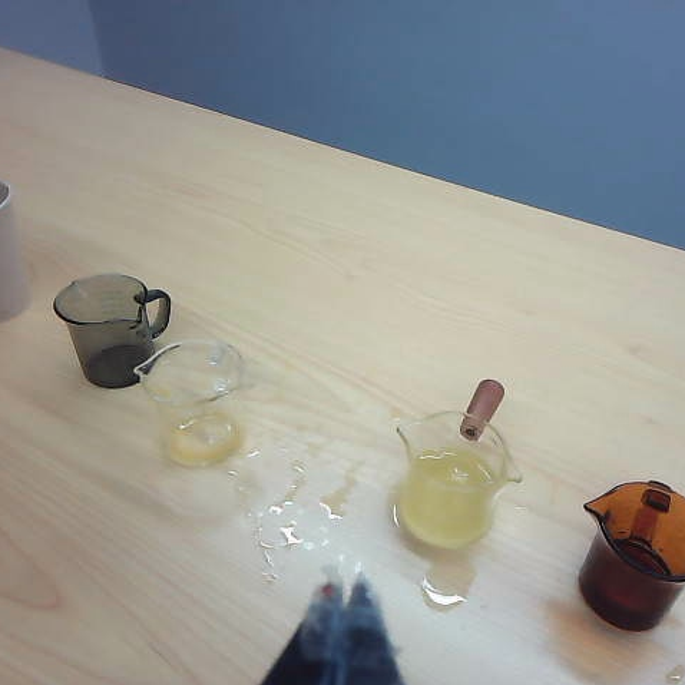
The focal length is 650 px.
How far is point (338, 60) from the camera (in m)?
1.930
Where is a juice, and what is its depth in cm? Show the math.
Position in the image: (449, 490)
Endpoints: (438, 545), (456, 449)
Apparent size = sqrt((456 - 438)**2 + (545 - 449)**2) = 98 px
Actual size ~ 5.8 cm
Depth = focal length * actual size / apparent size = 650 * 5.8 / 98 = 38.5 cm
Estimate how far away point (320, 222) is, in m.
0.669
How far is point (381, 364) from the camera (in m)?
0.510
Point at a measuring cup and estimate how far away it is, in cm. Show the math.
Position in the image: (191, 379)
Endpoints: (159, 415), (240, 386)
Apparent size = sqrt((240 - 159)**2 + (415 - 386)**2) = 86 px
Actual size ~ 5.8 cm
Depth = focal length * actual size / apparent size = 650 * 5.8 / 86 = 43.8 cm
